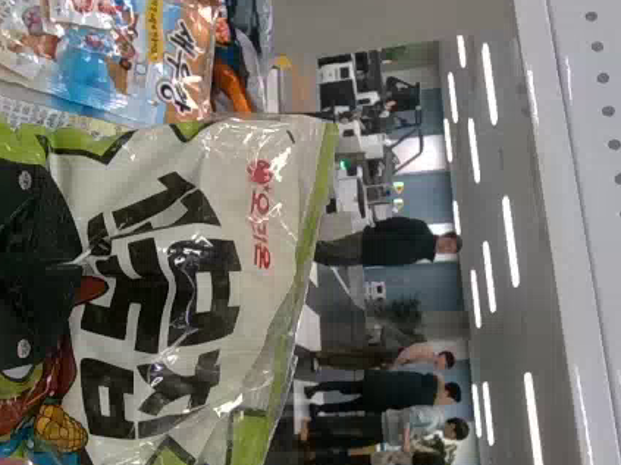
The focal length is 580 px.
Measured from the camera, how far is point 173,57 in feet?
0.99

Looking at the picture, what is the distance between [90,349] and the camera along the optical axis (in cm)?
16.1

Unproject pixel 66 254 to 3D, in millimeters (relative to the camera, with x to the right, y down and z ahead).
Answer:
(-69, 6, 160)

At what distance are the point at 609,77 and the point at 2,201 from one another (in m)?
0.25

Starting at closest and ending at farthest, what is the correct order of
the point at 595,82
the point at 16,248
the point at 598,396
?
the point at 16,248
the point at 598,396
the point at 595,82

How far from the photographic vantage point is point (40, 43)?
26.9cm

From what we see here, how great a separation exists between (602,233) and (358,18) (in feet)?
6.78

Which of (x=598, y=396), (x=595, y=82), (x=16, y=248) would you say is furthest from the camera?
(x=595, y=82)

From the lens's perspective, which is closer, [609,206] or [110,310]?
[110,310]

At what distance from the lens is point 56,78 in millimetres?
268

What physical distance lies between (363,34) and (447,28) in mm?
308

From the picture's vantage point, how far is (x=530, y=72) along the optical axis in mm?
272

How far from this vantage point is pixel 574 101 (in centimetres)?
26.7

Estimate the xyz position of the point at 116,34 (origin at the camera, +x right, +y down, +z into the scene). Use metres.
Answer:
(-0.098, -0.100, 0.290)

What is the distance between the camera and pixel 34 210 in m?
0.15

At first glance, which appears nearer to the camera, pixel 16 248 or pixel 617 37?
pixel 16 248

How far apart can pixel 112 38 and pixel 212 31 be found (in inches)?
2.55

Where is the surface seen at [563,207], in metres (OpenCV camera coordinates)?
(0.107, -0.010, 0.254)

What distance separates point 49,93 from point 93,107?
0.02 m

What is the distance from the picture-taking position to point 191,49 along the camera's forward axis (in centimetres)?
31.4

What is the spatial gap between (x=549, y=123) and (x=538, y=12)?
5.7cm

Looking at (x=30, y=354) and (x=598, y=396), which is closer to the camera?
(x=30, y=354)

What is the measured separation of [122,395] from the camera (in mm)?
158
